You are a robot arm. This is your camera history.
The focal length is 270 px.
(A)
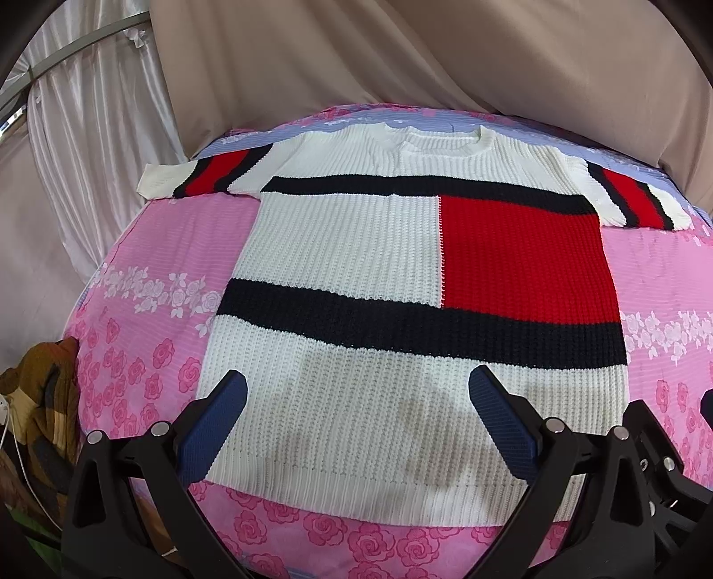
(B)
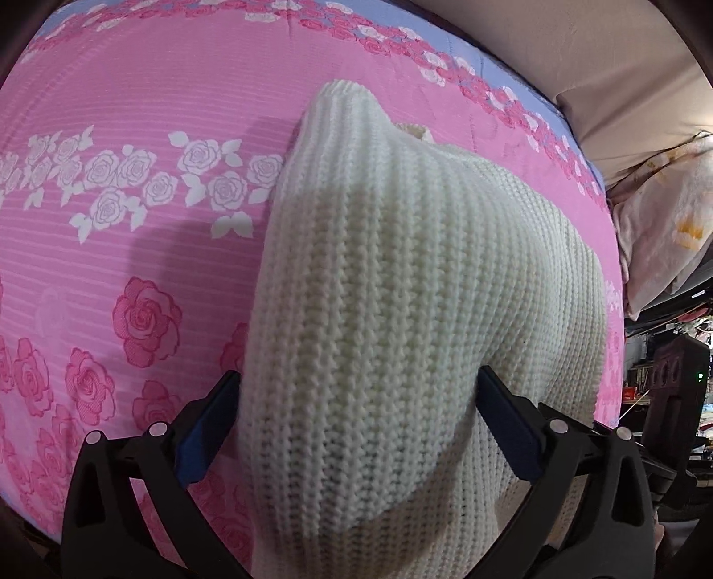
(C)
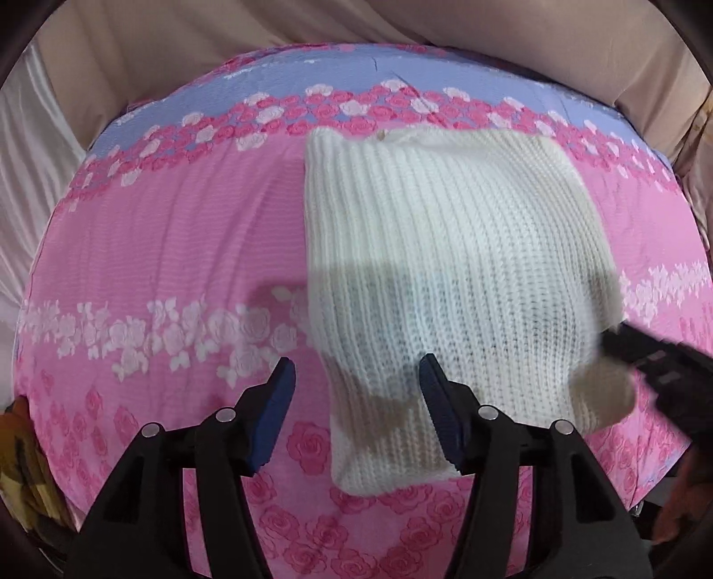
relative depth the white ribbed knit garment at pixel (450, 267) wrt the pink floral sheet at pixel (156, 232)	-9 centimeters
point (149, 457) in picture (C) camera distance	5 centimeters
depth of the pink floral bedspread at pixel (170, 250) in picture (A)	34 centimeters
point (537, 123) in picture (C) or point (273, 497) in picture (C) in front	point (273, 497) in picture (C)
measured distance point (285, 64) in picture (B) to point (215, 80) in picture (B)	6 centimeters
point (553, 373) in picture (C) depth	13 centimeters
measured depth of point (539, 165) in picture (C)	16 centimeters
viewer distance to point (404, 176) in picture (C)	15 centimeters
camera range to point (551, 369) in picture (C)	13 centimeters
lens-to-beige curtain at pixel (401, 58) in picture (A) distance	42 centimeters
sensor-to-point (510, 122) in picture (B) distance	28 centimeters
